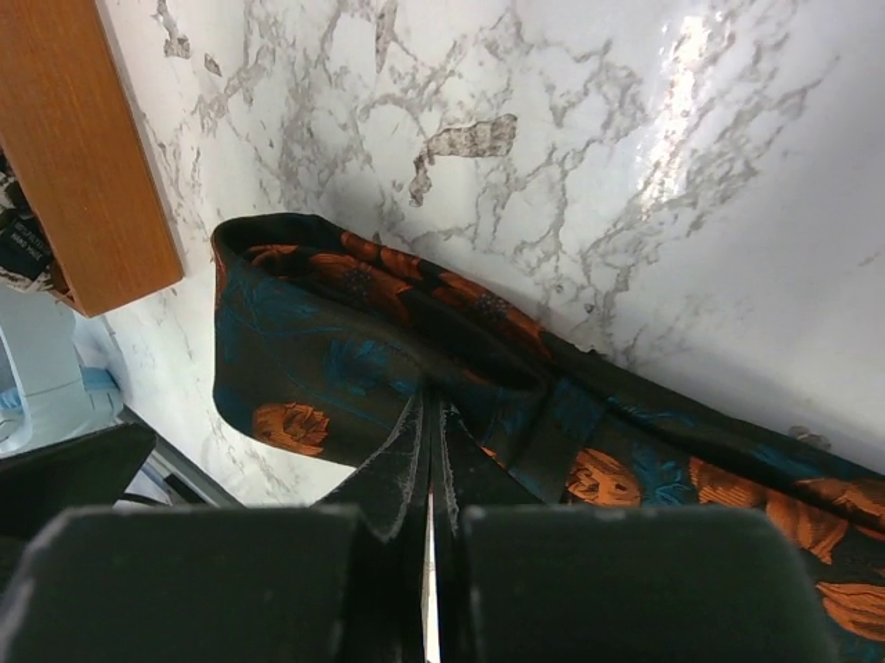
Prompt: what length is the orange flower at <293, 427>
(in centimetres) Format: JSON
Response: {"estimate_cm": 2.2}

